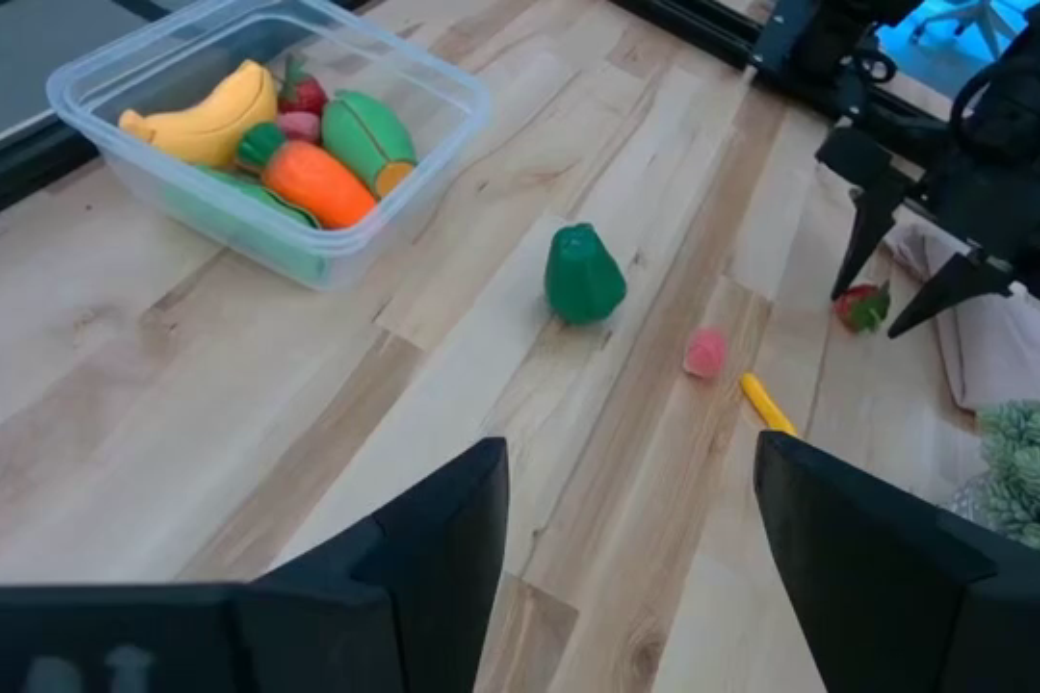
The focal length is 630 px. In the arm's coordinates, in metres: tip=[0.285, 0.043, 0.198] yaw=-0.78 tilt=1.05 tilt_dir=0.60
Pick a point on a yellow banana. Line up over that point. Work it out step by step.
Yellow banana: at (203, 116)
Where the gripper would land: (446, 684)
Error right in the image ≈ -0.178 m
Error up in the image ≈ 0.265 m
Image right, in the arm's axes = (cos(yaw), sin(yaw)) = (cos(-0.78), sin(-0.78)) = (0.711, -0.703)
Image up, in the arm's axes = (-sin(yaw), cos(yaw)) = (0.703, 0.711)
Move = error right × image right + error up × image up = -0.178 × (0.711, -0.703) + 0.265 × (0.703, 0.711) = (0.060, 0.314) m
New position = tip + move = (0.285, 0.043) + (0.060, 0.314) = (0.345, 0.357) m
Length of the move = √(0.060² + 0.314²) = 0.320 m
Already lined up (within 0.02 m)? 0.320 ≥ 0.02, so no
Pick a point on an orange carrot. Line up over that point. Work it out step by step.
Orange carrot: at (311, 181)
Where the gripper would land: (446, 684)
Error right in the image ≈ -0.113 m
Error up in the image ≈ 0.237 m
Image right, in the arm's axes = (cos(yaw), sin(yaw)) = (cos(-0.78), sin(-0.78)) = (0.711, -0.703)
Image up, in the arm's axes = (-sin(yaw), cos(yaw)) = (0.703, 0.711)
Move = error right × image right + error up × image up = -0.113 × (0.711, -0.703) + 0.237 × (0.703, 0.711) = (0.086, 0.248) m
New position = tip + move = (0.285, 0.043) + (0.086, 0.248) = (0.371, 0.291) m
Length of the move = √(0.086² + 0.248²) = 0.262 m
Already lined up (within 0.02 m)? 0.262 ≥ 0.02, so no
